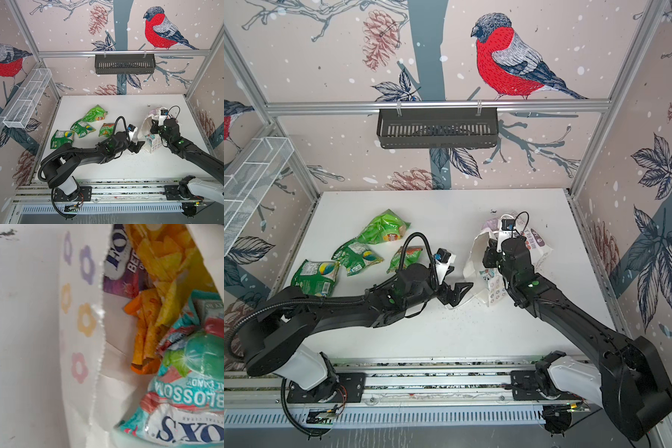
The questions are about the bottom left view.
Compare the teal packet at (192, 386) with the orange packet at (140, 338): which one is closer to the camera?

the teal packet

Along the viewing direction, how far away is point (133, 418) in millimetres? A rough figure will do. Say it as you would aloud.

two hundred forty-one millimetres

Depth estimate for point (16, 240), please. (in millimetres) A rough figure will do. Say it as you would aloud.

four hundred twenty-six millimetres

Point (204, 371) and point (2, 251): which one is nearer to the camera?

point (204, 371)

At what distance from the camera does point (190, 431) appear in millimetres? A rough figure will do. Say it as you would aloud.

two hundred twelve millimetres

